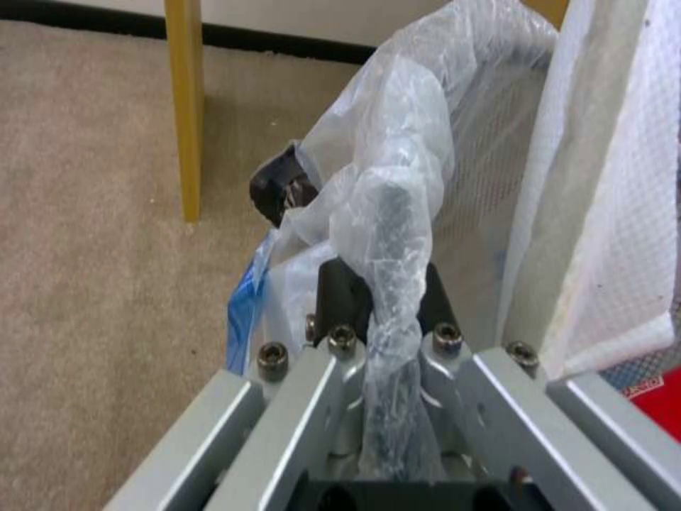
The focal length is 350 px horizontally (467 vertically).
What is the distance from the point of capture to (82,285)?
1.813ft

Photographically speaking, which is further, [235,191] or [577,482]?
[235,191]

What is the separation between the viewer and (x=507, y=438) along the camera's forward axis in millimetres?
79

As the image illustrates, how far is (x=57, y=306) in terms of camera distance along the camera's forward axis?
539 millimetres

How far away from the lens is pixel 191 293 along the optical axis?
54.3cm

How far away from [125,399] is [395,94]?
0.51 meters

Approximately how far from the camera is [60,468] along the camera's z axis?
428 millimetres

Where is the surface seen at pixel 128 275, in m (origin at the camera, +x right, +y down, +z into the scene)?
(-0.350, 0.023, 0.569)

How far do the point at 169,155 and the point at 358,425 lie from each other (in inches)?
29.70

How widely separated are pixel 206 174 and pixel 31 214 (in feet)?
0.96

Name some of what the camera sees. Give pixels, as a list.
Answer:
- crinkled bag [396,213]

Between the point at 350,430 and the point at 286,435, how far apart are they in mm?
32

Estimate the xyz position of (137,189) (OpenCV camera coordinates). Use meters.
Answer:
(-0.392, -0.098, 0.666)

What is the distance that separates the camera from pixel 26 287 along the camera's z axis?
55.5 cm

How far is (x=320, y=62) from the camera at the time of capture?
45.74 inches

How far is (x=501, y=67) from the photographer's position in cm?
14.9

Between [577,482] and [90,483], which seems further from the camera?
[90,483]

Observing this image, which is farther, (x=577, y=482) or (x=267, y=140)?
(x=267, y=140)
